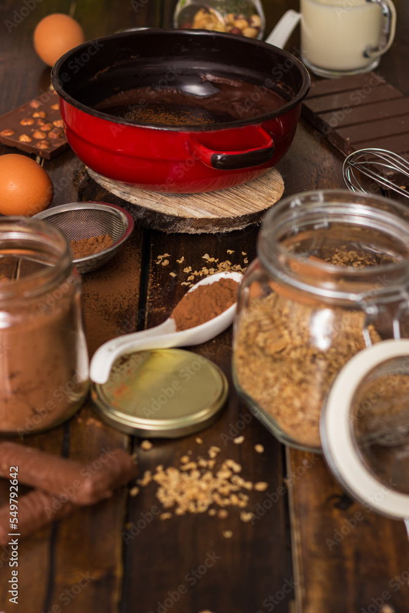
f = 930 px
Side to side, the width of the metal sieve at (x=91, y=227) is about 3 inches.
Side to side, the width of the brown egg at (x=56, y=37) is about 2 inches.
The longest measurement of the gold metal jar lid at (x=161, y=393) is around 3 inches.
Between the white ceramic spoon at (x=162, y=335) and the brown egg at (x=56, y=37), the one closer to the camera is the white ceramic spoon.
